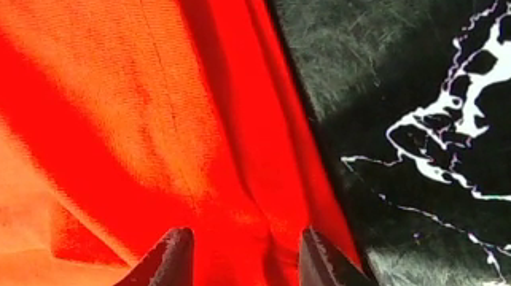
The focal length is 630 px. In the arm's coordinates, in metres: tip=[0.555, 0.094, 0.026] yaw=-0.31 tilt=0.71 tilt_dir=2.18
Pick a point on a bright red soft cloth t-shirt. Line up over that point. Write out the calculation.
Bright red soft cloth t-shirt: at (31, 80)
Spot straight below the gripper: (254, 235)
Offset right in the image ≈ -0.070 m
Offset up in the image ≈ 0.028 m
Image right, in the arm's axes = (cos(yaw), sin(yaw)) = (cos(-0.31), sin(-0.31)) = (0.952, -0.305)
Image up, in the arm's axes = (-sin(yaw), cos(yaw)) = (0.305, 0.952)
Move = offset right × image right + offset up × image up = -0.070 × (0.952, -0.305) + 0.028 × (0.305, 0.952) = (-0.058, 0.048) m
Target = tip + move = (0.555, 0.094) + (-0.058, 0.048) = (0.497, 0.142) m
Distance to move = √((-0.058)² + 0.048²) = 0.075 m
Lined up to begin with (within 0.02 m)? 0.075 ≥ 0.02, so no
